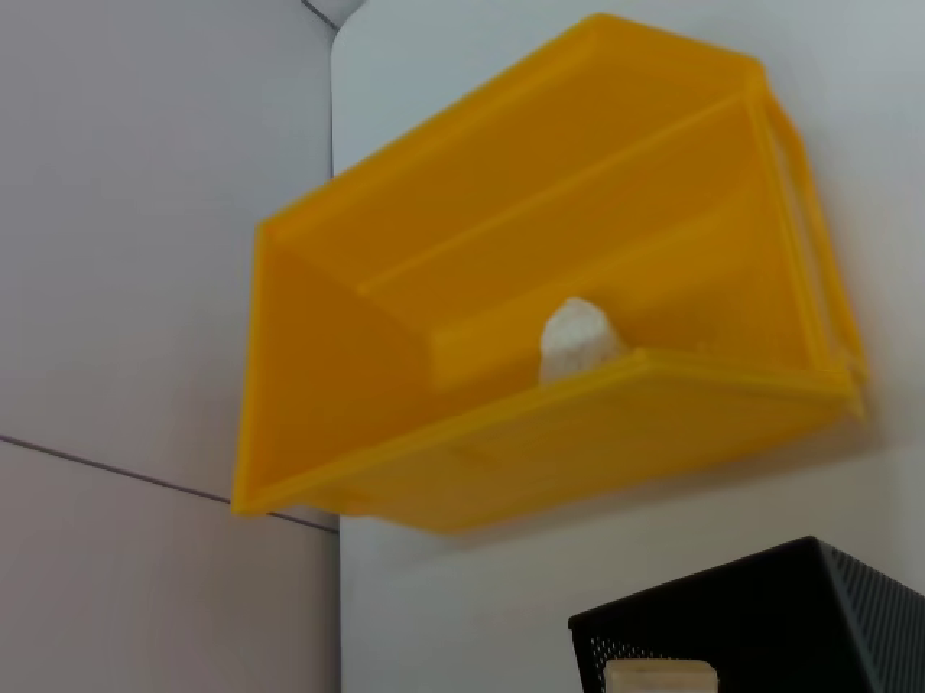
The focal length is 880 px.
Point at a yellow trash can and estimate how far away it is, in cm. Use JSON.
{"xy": [627, 173], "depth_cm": 35.6}
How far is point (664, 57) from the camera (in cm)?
31.2
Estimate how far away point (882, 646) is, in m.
0.21
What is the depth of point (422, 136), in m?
0.34
